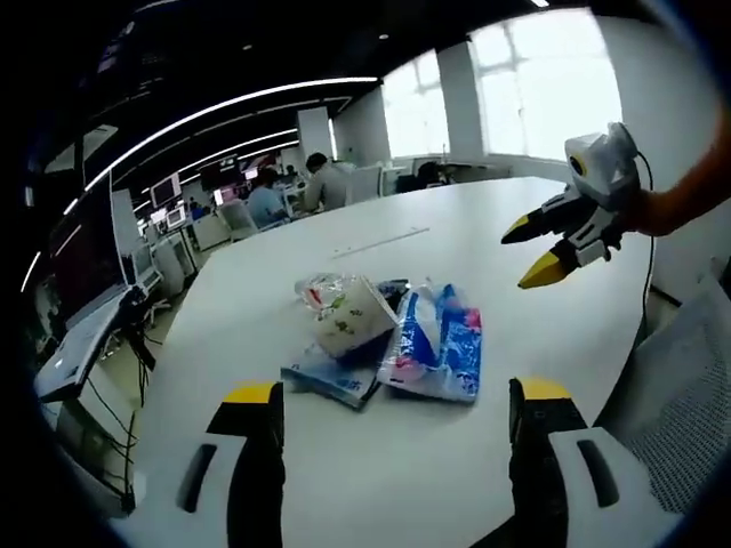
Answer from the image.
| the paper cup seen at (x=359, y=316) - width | 0.054 m |
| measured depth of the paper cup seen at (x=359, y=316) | 0.237 m |
